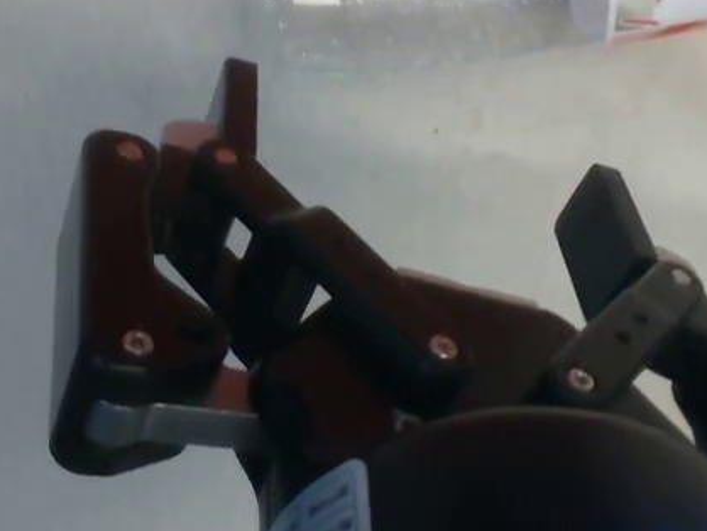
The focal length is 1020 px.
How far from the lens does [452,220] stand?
444mm

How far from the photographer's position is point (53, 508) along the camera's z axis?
1.772ft

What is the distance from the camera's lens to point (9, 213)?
424mm

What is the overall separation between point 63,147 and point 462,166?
162mm

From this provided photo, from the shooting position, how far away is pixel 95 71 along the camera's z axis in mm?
388

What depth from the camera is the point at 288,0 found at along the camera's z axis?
1.238ft

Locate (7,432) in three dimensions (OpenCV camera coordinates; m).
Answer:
(-0.172, 0.083, 0.503)

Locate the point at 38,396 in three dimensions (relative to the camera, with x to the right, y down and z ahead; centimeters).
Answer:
(-15.3, 6.3, 49.0)

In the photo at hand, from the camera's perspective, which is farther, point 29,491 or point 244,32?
point 29,491

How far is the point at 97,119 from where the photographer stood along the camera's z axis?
400 millimetres

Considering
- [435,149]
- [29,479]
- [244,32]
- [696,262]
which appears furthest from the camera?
[29,479]

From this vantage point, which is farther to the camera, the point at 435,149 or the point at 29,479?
the point at 29,479

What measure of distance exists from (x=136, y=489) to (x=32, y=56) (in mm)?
249

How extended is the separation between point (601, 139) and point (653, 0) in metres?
0.103

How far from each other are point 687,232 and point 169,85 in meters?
0.231

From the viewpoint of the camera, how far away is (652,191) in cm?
44.3

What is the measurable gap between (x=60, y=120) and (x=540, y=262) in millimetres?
215

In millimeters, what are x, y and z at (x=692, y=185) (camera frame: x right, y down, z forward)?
(141, -33, 443)

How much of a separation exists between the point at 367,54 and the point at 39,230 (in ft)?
0.517

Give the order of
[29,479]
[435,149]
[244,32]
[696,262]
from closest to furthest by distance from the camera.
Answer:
[244,32], [435,149], [696,262], [29,479]

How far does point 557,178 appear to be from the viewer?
43.5 cm

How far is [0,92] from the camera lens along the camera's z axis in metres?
0.390

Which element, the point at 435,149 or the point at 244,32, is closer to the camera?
the point at 244,32
